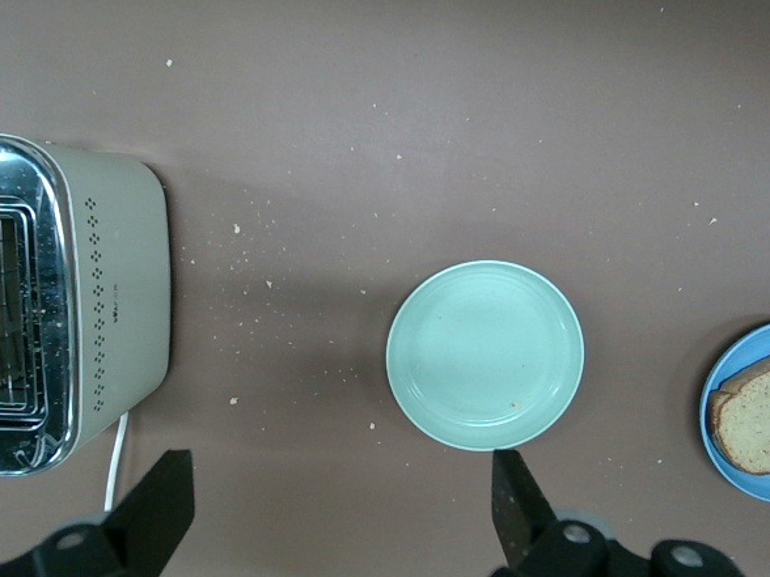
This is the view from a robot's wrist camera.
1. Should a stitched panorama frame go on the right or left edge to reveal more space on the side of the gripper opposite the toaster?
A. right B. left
A
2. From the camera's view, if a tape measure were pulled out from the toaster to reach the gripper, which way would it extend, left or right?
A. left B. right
B
